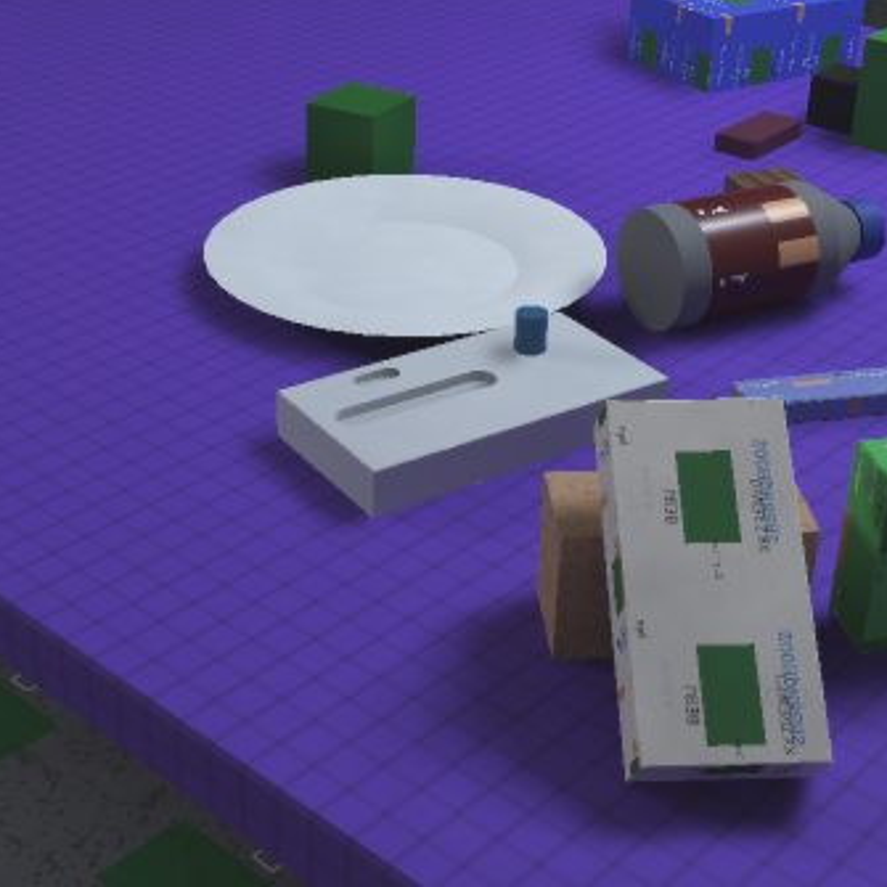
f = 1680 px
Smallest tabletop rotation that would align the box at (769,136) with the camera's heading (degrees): 39
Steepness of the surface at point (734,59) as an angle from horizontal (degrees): 90
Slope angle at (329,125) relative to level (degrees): 90
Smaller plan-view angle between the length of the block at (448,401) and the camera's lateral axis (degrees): 34
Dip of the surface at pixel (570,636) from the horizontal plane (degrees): 90
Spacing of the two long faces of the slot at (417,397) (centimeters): 1.4
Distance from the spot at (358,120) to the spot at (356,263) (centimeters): 11.2
